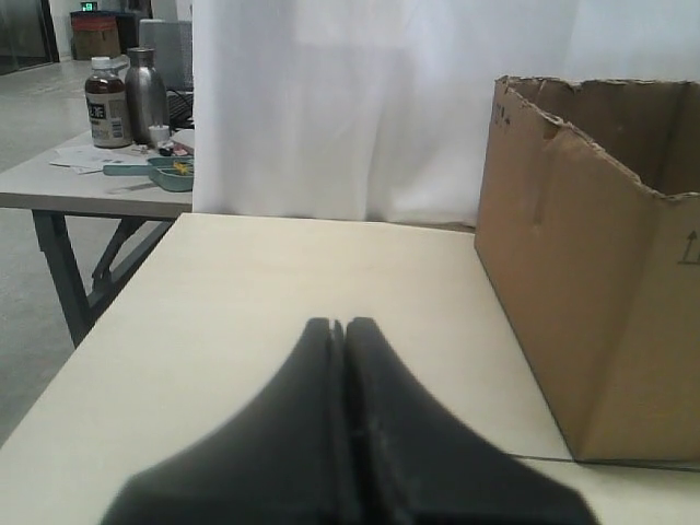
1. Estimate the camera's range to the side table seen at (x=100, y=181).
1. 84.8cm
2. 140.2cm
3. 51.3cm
1
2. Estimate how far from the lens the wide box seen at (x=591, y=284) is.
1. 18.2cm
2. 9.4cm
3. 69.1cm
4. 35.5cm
4
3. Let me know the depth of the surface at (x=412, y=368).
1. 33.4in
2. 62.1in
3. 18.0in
3
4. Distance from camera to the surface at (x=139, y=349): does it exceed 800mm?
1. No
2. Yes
1
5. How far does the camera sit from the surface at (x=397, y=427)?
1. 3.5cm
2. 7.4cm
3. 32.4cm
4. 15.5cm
2
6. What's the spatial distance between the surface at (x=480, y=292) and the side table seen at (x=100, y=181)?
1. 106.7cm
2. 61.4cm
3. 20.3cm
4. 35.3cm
2
